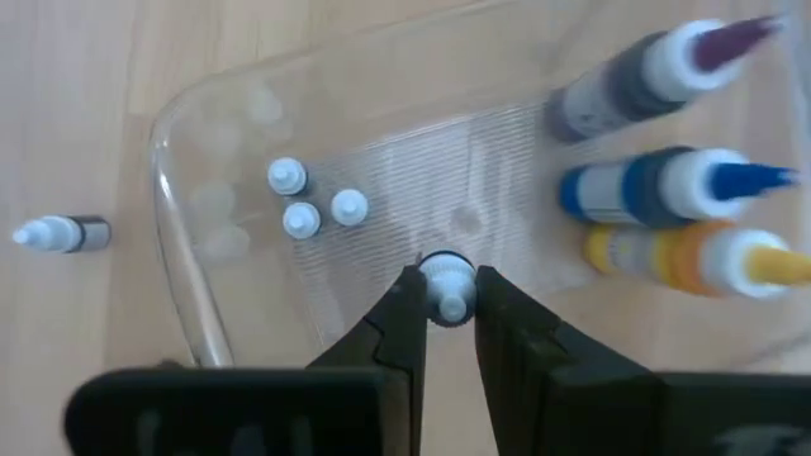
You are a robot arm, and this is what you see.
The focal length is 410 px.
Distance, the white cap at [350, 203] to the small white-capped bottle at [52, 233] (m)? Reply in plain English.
Straight-line distance, the white cap at [350, 203] to the small white-capped bottle at [52, 233]: 0.13 metres.
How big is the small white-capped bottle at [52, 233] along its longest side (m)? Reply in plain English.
The overall length of the small white-capped bottle at [52, 233] works out to 0.04 metres.
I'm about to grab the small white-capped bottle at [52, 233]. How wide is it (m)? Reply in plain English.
Side to side, the width of the small white-capped bottle at [52, 233] is about 0.02 metres.
